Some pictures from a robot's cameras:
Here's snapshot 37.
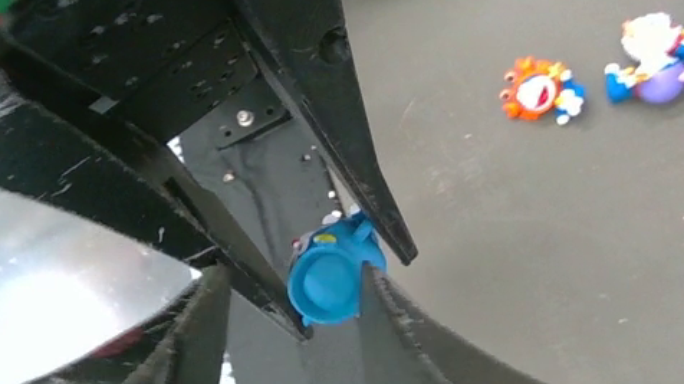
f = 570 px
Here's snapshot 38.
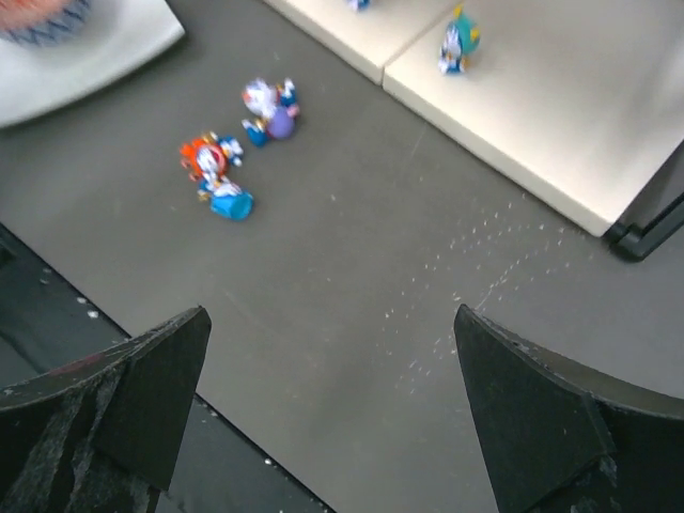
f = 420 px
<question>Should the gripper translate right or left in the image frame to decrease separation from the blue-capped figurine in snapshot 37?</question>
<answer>right</answer>
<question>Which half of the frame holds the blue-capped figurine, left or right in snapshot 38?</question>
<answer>right</answer>
